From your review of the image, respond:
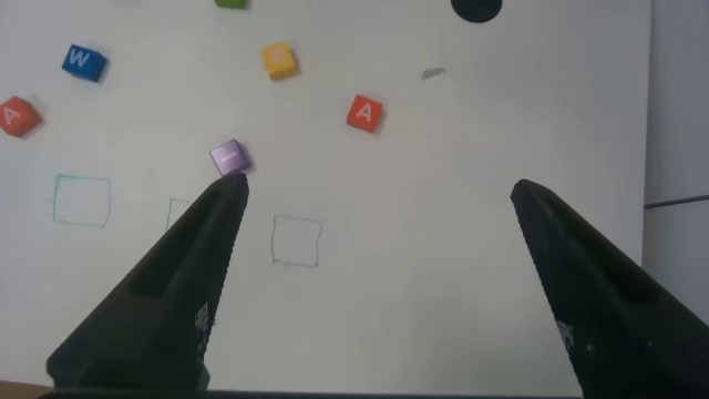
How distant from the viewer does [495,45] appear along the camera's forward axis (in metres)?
0.40

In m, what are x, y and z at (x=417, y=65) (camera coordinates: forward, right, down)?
(0.398, 0.073, -0.152)

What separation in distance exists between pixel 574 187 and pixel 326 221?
0.881ft

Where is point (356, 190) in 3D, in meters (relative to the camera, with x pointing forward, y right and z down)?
(0.380, 0.005, -0.014)

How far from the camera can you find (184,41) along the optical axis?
39.7 centimetres

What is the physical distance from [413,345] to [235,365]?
7.08 inches

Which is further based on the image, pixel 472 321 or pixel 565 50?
pixel 565 50

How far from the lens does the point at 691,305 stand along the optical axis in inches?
13.55

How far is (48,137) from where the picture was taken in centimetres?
38.2

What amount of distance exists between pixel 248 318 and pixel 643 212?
43.4 cm

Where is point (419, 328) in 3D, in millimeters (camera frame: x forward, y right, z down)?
(364, 69, 127)

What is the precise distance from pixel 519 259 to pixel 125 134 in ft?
1.44

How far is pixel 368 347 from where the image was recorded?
1.185 ft

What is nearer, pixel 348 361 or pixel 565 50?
pixel 348 361

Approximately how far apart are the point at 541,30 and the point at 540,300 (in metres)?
0.30

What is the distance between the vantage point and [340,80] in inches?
15.52

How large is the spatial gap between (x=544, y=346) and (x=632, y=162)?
22.1 cm

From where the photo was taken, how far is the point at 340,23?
402 millimetres

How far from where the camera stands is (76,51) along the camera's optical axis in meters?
0.38

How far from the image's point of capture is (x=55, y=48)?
39.4cm

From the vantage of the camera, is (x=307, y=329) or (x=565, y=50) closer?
(x=307, y=329)
